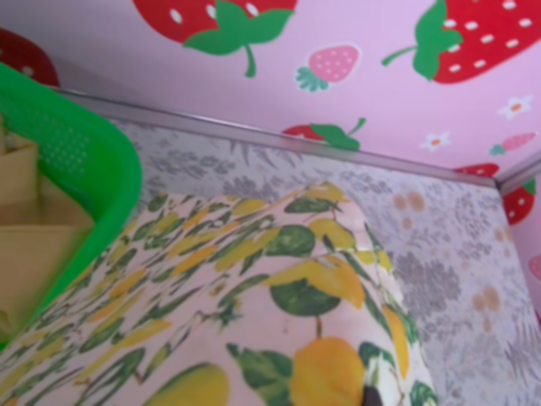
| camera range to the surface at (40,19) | 0.39 meters |
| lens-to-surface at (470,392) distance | 0.52 meters |
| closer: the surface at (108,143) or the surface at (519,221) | the surface at (108,143) |
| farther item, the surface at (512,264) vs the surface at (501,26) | the surface at (512,264) |
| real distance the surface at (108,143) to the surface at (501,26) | 0.45 meters |
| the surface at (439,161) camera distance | 0.68 meters |
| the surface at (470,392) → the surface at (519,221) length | 0.39 meters |
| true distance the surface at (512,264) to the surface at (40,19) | 0.78 meters |
